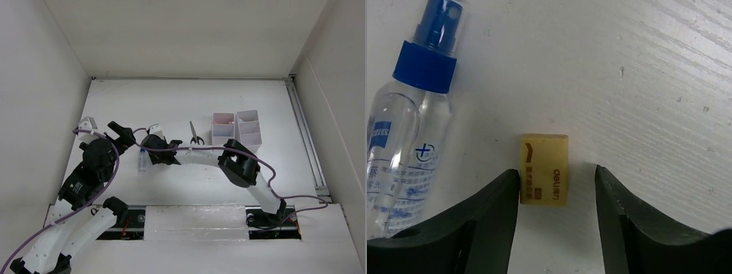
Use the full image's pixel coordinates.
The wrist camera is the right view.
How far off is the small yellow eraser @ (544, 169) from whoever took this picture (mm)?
140 mm
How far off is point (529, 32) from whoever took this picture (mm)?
142 mm
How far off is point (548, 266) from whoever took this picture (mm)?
162 mm
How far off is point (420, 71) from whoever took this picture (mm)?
133 mm
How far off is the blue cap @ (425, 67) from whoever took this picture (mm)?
134 mm
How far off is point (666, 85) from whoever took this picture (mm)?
139 mm
